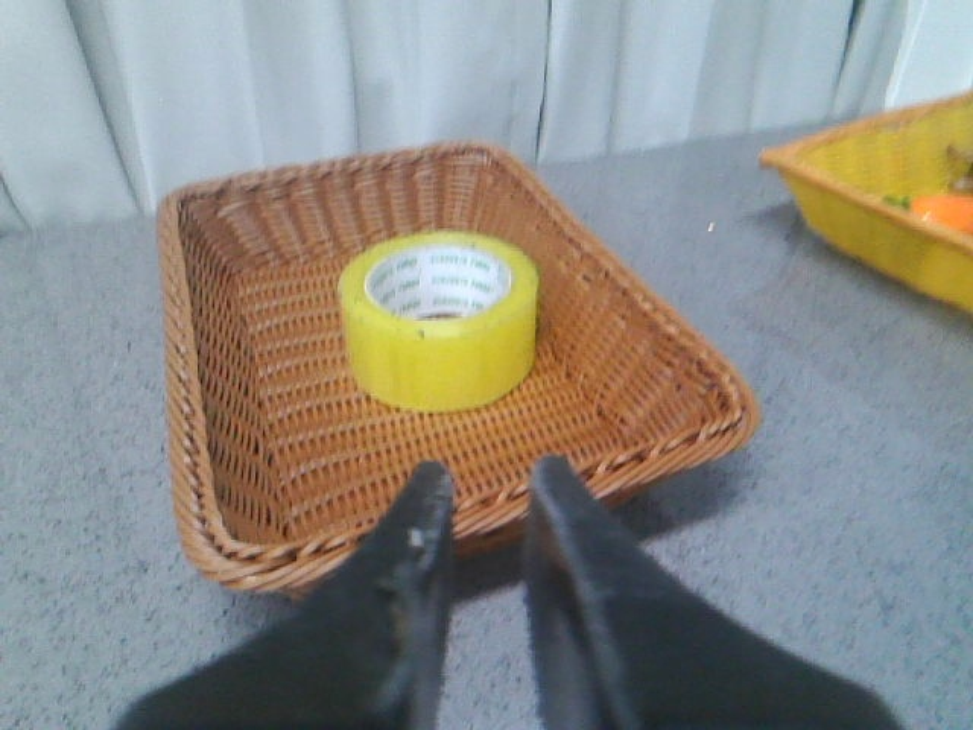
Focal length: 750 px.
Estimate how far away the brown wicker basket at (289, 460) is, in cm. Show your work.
Actual size ≈ 24.0 cm
Edges: (167, 406), (657, 298)
Size in the image = sqrt((657 - 167)^2 + (406 - 298)^2) = 502 px
Depth = focal length * actual size / size in the image = 750 * 24.0 / 502 = 35.9 cm
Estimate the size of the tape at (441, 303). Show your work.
Actual size ≈ 10.1 cm
Edges: (342, 321), (535, 321)
Size in the image = 535 - 342 = 193 px
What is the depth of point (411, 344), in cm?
36.7
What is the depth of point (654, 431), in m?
0.367
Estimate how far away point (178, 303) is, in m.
0.379
